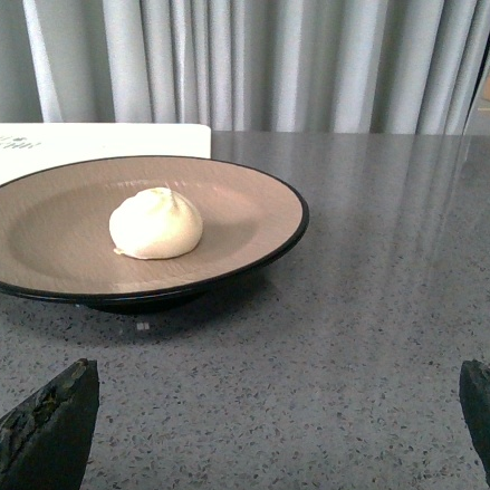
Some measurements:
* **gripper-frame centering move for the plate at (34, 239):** Left by 5.5 in and down by 2.2 in.
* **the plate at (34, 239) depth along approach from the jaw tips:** 7.3 in.
